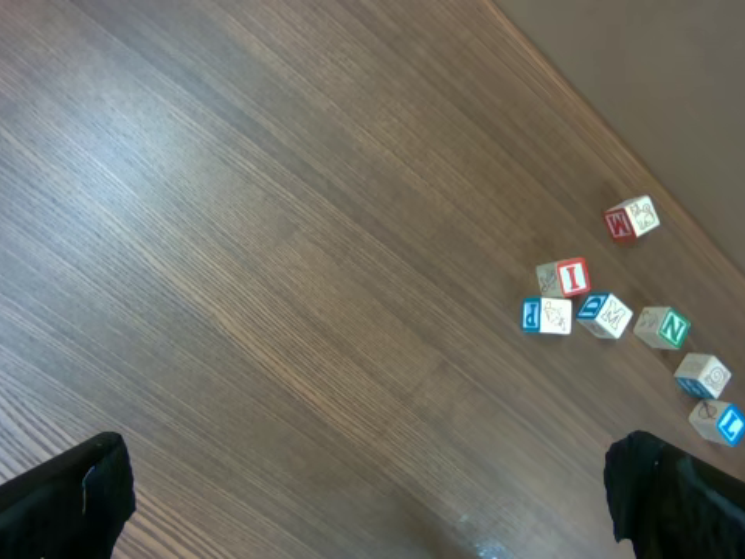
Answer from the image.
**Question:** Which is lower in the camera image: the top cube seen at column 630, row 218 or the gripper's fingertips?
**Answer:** The gripper's fingertips.

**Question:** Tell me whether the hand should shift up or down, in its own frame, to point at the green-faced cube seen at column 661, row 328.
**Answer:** down

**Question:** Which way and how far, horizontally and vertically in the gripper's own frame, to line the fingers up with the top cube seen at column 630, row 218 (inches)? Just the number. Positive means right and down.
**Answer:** 9.0, 3.1

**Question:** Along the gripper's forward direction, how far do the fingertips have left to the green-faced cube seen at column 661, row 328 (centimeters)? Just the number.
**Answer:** 32.4

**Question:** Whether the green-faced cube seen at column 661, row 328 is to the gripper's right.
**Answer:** Yep.

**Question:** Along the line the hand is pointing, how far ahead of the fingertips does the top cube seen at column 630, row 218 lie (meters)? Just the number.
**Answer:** 0.368

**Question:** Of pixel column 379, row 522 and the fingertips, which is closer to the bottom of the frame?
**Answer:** Pixel column 379, row 522.

